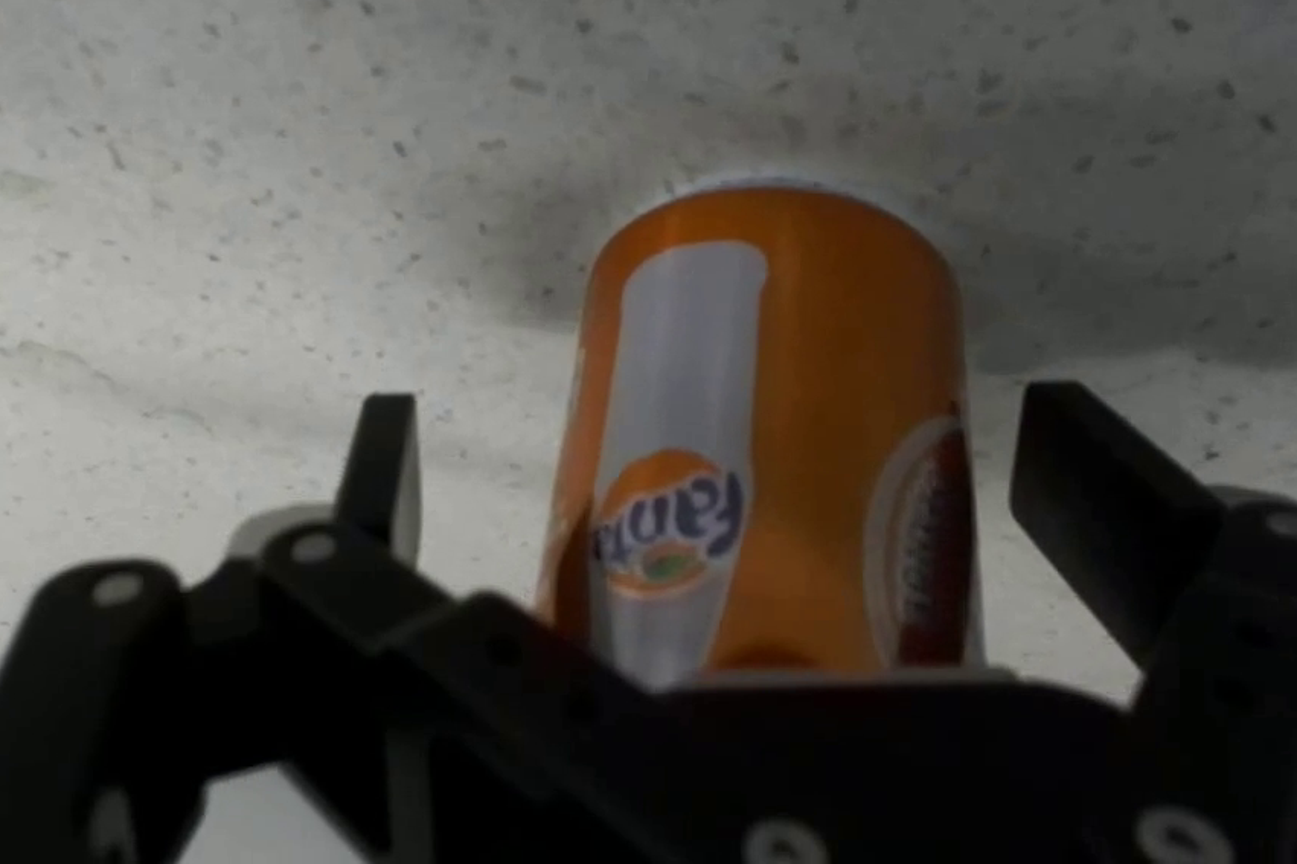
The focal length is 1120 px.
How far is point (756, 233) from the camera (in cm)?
14.5
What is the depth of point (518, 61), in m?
0.142
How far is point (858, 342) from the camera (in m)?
0.137
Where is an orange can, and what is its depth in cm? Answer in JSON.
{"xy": [764, 518], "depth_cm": 12.5}
